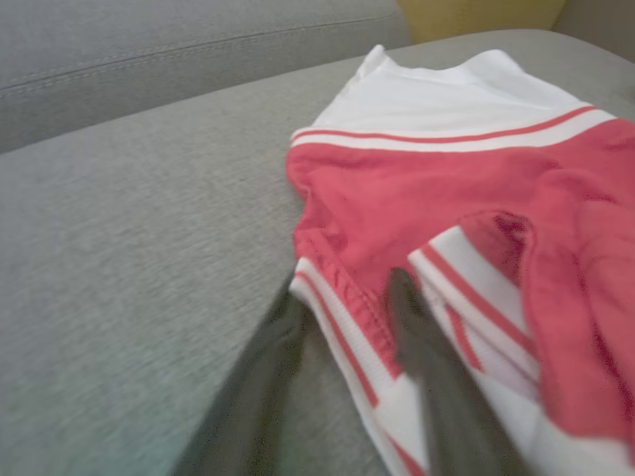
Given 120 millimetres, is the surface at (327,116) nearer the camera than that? No
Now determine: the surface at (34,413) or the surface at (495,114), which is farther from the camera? Looks like the surface at (495,114).
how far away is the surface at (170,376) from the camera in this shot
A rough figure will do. 81 millimetres or so.
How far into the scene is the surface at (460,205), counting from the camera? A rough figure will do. That's 126 millimetres.
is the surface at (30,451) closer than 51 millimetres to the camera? No
